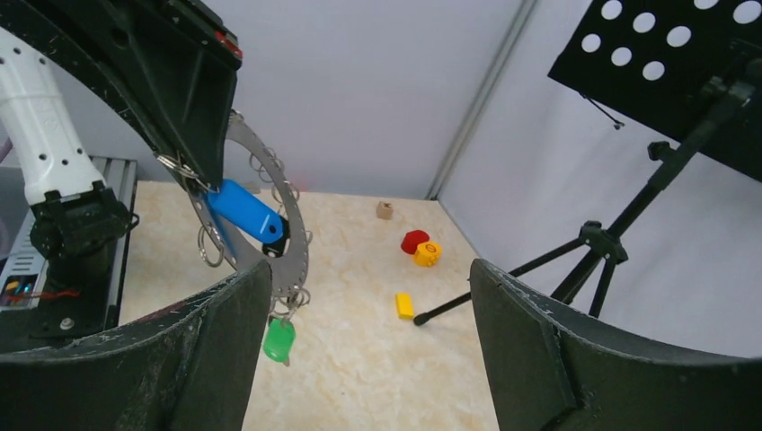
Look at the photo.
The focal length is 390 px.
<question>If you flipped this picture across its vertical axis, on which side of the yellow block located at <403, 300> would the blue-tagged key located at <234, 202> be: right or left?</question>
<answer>right</answer>
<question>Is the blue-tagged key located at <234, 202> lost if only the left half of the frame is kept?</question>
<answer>no</answer>
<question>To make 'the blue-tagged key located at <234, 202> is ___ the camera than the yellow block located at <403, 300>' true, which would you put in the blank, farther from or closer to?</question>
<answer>closer to</answer>
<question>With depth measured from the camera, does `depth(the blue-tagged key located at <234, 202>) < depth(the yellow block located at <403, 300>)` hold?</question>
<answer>yes</answer>
